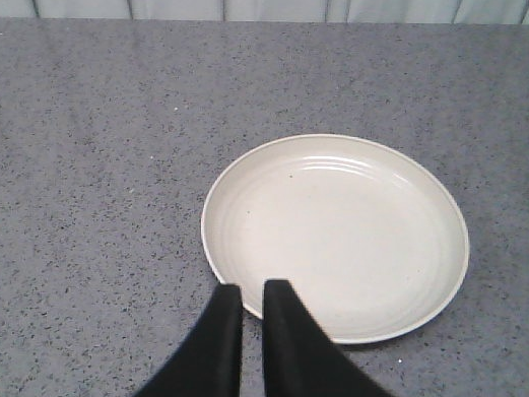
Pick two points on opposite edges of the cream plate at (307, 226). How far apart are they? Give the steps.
Actual size ~ 19.4 cm
Endpoints: (208, 195), (463, 276)
Apparent size = sqrt((463 - 208)**2 + (276 - 195)**2) = 268 px
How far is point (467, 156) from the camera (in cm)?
46.5
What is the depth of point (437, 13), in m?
0.63
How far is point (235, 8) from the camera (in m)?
0.65
